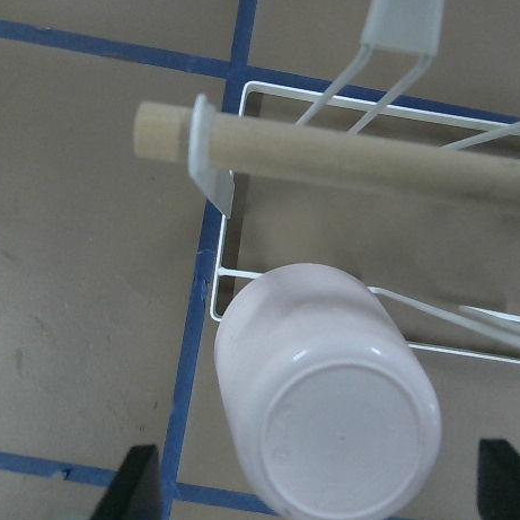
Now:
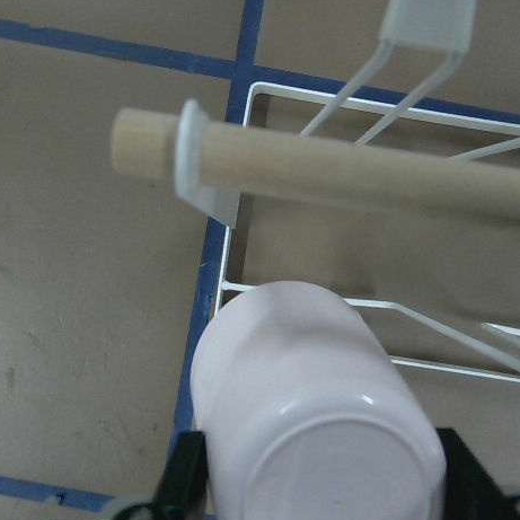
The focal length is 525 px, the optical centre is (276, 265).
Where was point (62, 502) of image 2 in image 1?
[68, 477]
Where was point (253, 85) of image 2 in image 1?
[247, 83]
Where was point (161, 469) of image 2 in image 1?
[162, 445]
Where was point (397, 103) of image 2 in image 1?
[378, 100]
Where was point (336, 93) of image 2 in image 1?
[323, 91]
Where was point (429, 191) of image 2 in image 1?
[402, 171]
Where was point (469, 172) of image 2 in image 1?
[436, 155]
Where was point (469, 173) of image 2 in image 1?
[436, 156]
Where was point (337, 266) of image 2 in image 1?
[326, 253]
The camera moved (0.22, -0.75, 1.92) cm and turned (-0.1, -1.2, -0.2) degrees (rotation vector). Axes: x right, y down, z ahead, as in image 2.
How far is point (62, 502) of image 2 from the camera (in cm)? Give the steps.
In image 1: (68, 477)
Lens distortion: small
Corrected for the turn = (68, 477) rotated by (0.1, 1.2, 0.2) degrees = (80, 474)
Disparity in y = 474 - 502 = -28 px
Pixels from centre = 474 - 265 = 209 px
Depth = (focal length * move down - pixels from centre * move ahead) / disparity = (525 * (-0.75) - 209 * 1.92) / (-28) = (-393.75 - 401.28) / (-28) = -795.03 / (-28) = 28.4 cm
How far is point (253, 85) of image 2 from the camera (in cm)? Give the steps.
In image 1: (247, 83)
Lens distortion: small
Corrected for the turn = (247, 83) rotated by (0.1, 1.2, 0.2) degrees = (259, 82)
Disparity in x = 259 - 253 = 6 px, too small to triangulate
Depth by eye ≈ 27.1 cm
